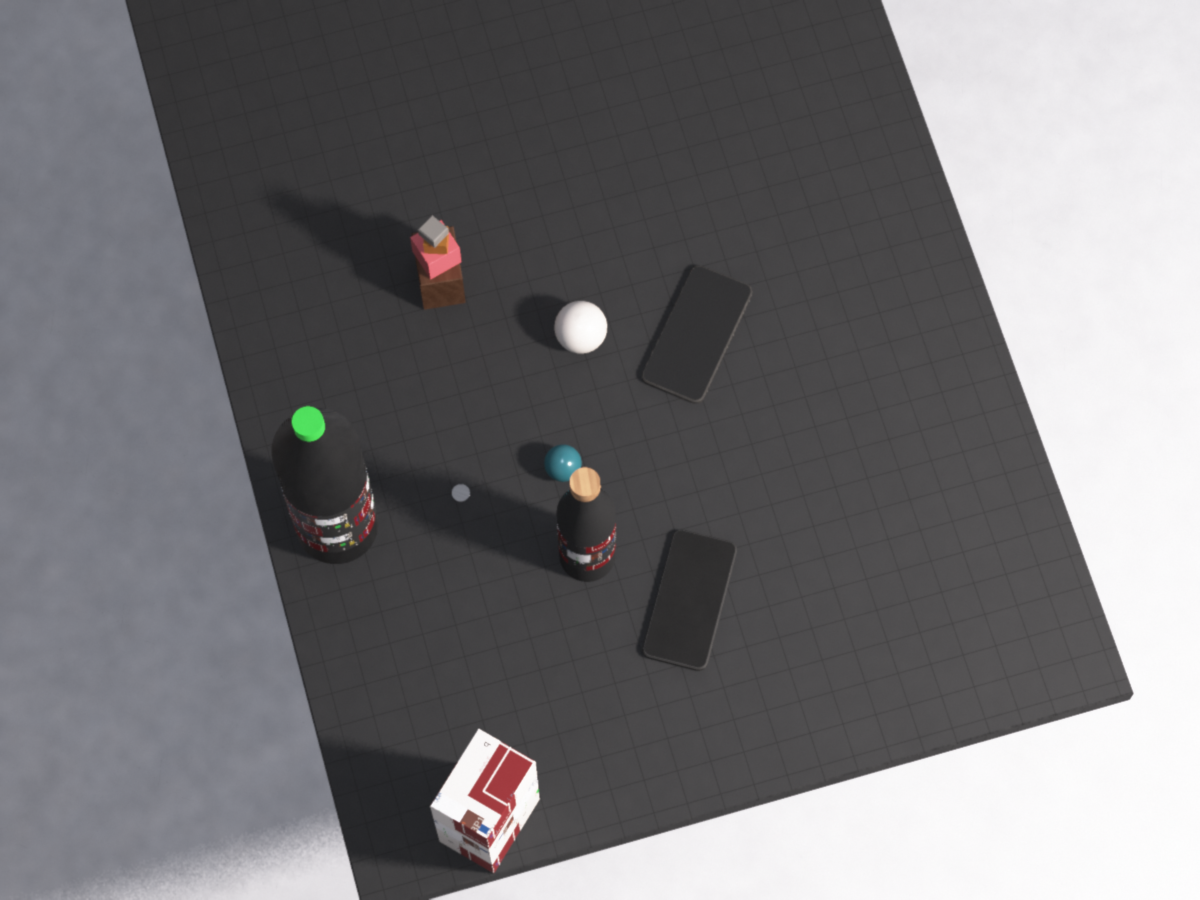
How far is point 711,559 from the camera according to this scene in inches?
119.77

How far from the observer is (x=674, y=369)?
10.228 feet

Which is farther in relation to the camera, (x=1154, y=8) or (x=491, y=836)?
(x=1154, y=8)

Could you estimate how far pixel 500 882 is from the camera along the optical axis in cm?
354.4

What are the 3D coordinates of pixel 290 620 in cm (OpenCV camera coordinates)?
(-32.6, 18.0, 303.0)

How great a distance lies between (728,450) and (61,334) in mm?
1117

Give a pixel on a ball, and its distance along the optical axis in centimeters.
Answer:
(580,327), 308.5 centimeters

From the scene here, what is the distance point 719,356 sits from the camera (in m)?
3.123

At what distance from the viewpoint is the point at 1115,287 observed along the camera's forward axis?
3.815 meters

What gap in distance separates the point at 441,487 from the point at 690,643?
31.8cm

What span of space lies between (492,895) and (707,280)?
865 millimetres

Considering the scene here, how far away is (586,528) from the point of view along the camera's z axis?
289.9cm

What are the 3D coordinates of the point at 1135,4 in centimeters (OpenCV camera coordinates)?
(73.8, -61.4, 396.2)

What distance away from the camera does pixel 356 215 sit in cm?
319.3

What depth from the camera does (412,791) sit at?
296.6 centimetres

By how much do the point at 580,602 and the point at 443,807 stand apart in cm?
33.0

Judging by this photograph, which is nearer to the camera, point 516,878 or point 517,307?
point 517,307
